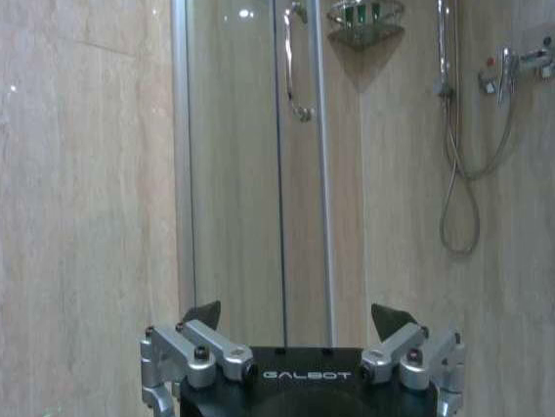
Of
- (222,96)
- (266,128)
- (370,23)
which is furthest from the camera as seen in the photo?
(370,23)

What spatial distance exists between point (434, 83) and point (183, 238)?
3.227 ft

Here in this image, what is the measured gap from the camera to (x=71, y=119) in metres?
0.702

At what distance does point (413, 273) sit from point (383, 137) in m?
0.429

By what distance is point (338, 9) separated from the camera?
1296mm

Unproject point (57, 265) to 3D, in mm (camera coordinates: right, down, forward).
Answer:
(-469, 91, 679)

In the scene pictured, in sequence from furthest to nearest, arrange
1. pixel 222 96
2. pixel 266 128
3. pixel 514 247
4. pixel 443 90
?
1. pixel 443 90
2. pixel 514 247
3. pixel 222 96
4. pixel 266 128

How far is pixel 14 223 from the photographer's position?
63.5 centimetres

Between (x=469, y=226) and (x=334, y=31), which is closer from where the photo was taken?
(x=469, y=226)

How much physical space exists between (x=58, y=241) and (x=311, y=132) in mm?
563

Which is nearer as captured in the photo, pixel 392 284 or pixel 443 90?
pixel 443 90

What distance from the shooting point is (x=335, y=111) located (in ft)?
4.178

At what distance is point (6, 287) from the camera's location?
0.625 m

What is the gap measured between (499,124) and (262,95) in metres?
0.869

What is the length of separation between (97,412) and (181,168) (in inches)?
18.30

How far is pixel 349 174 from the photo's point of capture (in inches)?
52.74

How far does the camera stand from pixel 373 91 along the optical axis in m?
1.351

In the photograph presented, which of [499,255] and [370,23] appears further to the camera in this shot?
[370,23]

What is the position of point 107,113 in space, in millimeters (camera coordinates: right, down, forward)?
(-398, -168, 748)

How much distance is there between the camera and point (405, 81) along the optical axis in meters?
1.256

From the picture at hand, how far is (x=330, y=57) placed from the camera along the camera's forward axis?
127.9cm

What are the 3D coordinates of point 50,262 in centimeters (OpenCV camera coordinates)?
(-47.8, 8.6, 67.2)

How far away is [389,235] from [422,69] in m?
0.500
